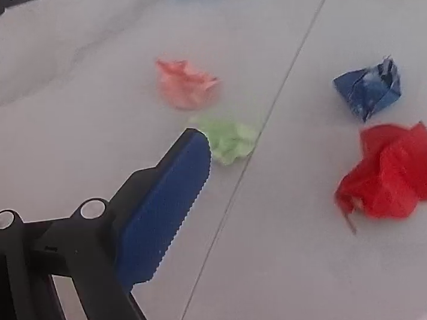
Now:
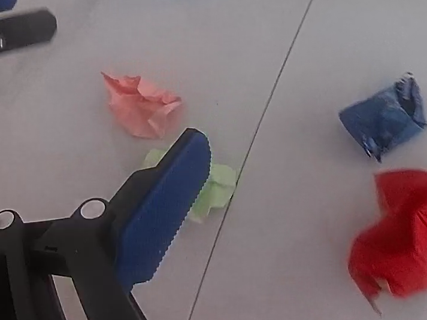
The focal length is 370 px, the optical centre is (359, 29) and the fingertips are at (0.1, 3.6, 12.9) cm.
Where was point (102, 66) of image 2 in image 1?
[153, 55]
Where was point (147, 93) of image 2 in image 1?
[191, 73]
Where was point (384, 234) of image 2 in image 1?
[362, 168]
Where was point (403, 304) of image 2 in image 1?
[376, 227]
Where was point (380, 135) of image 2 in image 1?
[366, 102]
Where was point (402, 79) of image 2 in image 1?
[384, 61]
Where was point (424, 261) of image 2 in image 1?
[393, 193]
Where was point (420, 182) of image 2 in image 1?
[391, 134]
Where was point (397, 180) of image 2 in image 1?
[374, 133]
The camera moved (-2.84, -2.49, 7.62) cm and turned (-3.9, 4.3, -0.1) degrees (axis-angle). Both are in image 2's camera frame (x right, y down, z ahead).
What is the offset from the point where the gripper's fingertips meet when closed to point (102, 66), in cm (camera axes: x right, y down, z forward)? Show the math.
In image 1: (153, 55)
Lens distortion: too large to triangulate
Depth ≈ 25.7 cm
Right of the camera ≈ -21.8 cm
Down from the camera ≈ 3.1 cm
Offset = (right, down, depth) − fingertips = (-21.8, 3.1, 25.7) − (0.1, 3.6, 12.9) = (-21.9, -0.5, 12.8) cm
Between the fingers? no
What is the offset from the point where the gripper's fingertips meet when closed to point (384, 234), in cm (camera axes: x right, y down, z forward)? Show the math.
In image 1: (362, 168)
Lens distortion: too large to triangulate
Depth ≈ 16.4 cm
Right of the camera ≈ 1.2 cm
Down from the camera ≈ 10.3 cm
Offset = (right, down, depth) − fingertips = (1.2, 10.3, 16.4) − (0.1, 3.6, 12.9) = (1.1, 6.7, 3.5) cm
Between the fingers? no
